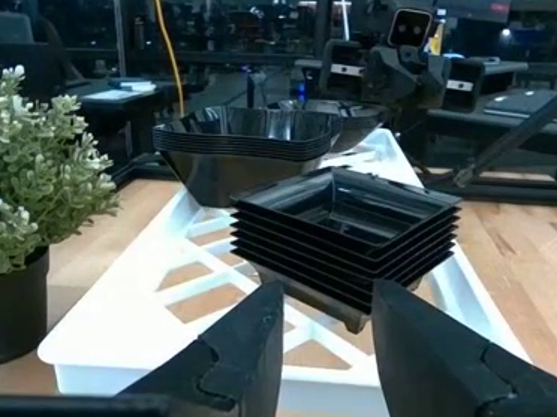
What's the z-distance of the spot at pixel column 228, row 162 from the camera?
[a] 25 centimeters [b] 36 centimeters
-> [a]
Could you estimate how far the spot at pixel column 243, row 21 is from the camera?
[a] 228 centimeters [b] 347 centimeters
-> [b]
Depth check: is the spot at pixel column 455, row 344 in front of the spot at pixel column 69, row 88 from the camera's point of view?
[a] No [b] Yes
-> [b]
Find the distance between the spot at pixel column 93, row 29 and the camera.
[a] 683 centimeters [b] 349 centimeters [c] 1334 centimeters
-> [b]
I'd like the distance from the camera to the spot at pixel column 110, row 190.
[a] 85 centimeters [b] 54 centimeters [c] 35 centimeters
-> [c]
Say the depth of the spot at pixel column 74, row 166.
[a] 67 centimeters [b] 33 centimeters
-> [b]
